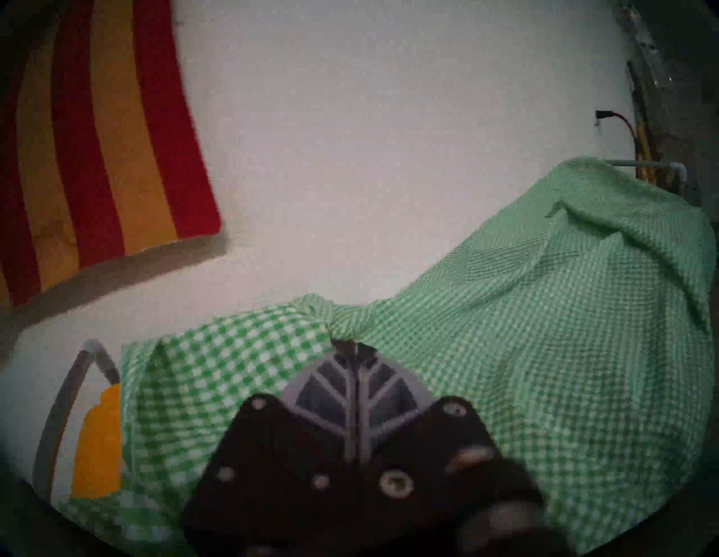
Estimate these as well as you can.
Can you tell me whether the spot at (600, 361) or the spot at (334, 43) is closer to the camera?
the spot at (600, 361)

I'd like the distance from the camera to the spot at (304, 98).
30.4 centimeters

Estimate depth: the spot at (501, 28).
44.7 centimeters

Determine whether the spot at (393, 204) is located at a distance greater than 30 centimeters from the camera. Return a boolean.
true

